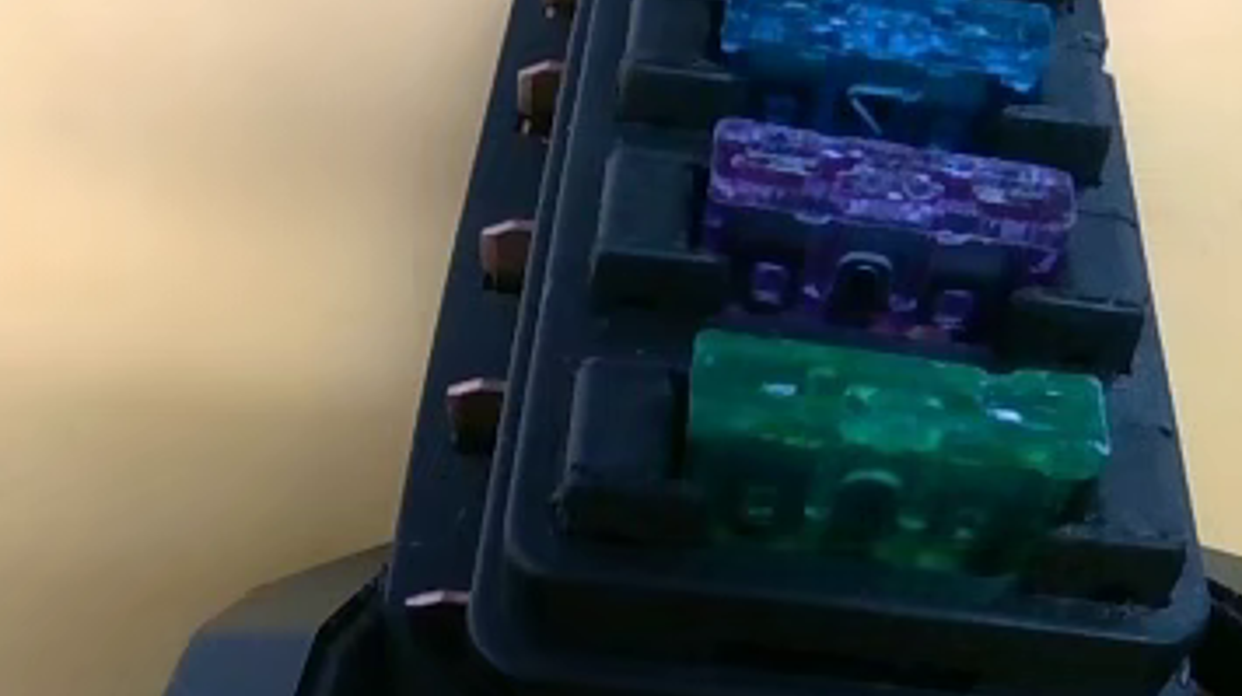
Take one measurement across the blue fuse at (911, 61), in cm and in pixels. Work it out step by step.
Physical size ≈ 2.3 cm
Endpoints: (721, 38), (1040, 78)
Size in pixels = √((1040 - 721)² + (78 - 38)²) = 321 px
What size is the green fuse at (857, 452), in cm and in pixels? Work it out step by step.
Physical size ≈ 2.1 cm
Endpoints: (687, 431), (1086, 482)
Size in pixels = √((1086 - 687)² + (482 - 431)²) = 402 px
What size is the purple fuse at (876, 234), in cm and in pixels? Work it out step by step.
Physical size ≈ 2.2 cm
Endpoints: (706, 208), (1059, 263)
Size in pixels = √((1059 - 706)² + (263 - 208)²) = 357 px
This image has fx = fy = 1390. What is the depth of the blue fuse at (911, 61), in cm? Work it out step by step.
Depth = focal length × physical size / size in pixels = 1390 × 2.3 / 321 = 10.0 cm
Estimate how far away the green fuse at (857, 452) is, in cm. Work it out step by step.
Depth = focal length × physical size / size in pixels = 1390 × 2.1 / 402 = 7.3 cm
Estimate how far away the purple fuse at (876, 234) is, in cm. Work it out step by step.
Depth = focal length × physical size / size in pixels = 1390 × 2.2 / 357 = 8.6 cm
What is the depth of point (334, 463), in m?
0.110
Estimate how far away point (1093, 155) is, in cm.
9.8
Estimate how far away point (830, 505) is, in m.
0.073
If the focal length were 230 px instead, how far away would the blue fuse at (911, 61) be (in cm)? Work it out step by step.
Depth = focal length × physical size / size in pixels = 230 × 2.3 / 321 = 1.6 cm
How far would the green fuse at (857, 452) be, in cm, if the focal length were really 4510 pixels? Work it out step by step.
Depth = focal length × physical size / size in pixels = 4510 × 2.1 / 402 = 23.6 cm
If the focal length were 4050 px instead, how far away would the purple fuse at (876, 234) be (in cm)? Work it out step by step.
Depth = focal length × physical size / size in pixels = 4050 × 2.2 / 357 = 25.0 cm
